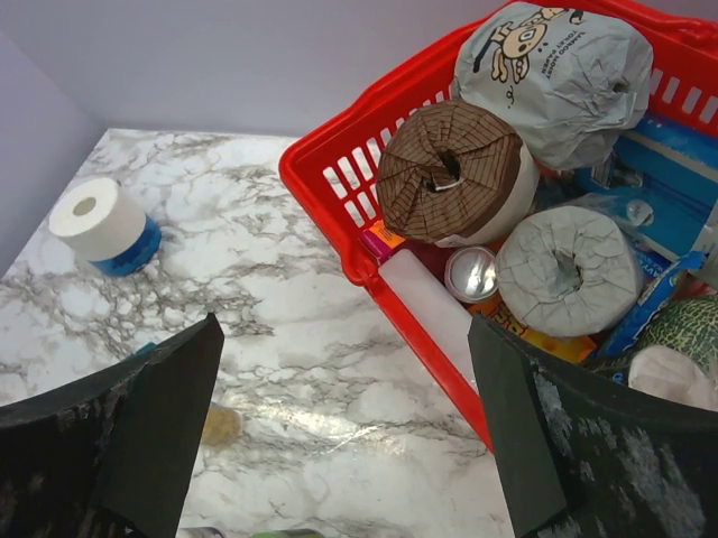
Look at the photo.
**Question:** What is the depth value of point [384, 367]? I need it in m. Just the number.
**Answer:** 0.514

**Question:** does the camera sit more than 0.4 metres from point [383, 374]
Write 1 for yes and 0 for no.
**Answer:** 1

**Question:** Of point [544, 368] and point [348, 295], which is a longer way from the camera?
**Answer:** point [348, 295]

**Question:** camera to point [192, 387] longer than camera to point [327, 105]? Write 1 for yes and 0 for no.
**Answer:** 0

**Question:** Report the point-to-point distance between point [383, 374] and point [459, 495]. I need it in m. Just the number.
**Answer:** 0.147

